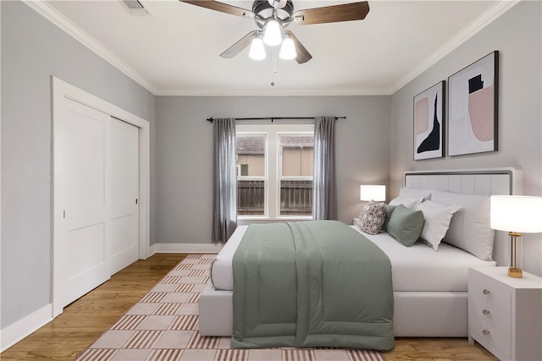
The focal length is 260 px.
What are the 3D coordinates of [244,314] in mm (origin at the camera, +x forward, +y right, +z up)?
(1868, -195, -977)

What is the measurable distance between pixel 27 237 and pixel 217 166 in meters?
2.49

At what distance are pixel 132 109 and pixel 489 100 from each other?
4.05m

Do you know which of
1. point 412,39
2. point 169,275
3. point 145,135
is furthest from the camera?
point 145,135

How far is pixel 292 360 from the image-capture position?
1.74 m

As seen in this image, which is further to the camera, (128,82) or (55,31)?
(128,82)

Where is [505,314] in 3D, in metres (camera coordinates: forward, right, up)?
(1.60, 1.46, -0.84)

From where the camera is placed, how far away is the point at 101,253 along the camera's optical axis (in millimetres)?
3053

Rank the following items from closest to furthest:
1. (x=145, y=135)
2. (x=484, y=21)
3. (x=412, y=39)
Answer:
(x=484, y=21), (x=412, y=39), (x=145, y=135)

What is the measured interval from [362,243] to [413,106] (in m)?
2.32

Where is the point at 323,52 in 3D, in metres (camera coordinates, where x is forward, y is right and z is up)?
(2.93, 0.60, 1.46)

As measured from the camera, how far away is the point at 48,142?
2.23m

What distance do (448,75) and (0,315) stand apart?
4512mm

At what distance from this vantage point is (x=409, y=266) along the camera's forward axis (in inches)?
77.5

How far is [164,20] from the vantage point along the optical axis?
2.35 m

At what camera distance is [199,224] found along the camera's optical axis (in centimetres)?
428

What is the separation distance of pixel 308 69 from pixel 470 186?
7.46 ft

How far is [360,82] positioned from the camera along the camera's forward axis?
388 cm

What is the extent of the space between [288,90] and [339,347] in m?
3.54

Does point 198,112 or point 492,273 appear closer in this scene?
point 492,273

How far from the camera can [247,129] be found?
431 centimetres

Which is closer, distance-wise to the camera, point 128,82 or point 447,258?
point 447,258

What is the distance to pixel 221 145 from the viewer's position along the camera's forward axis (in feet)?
13.7
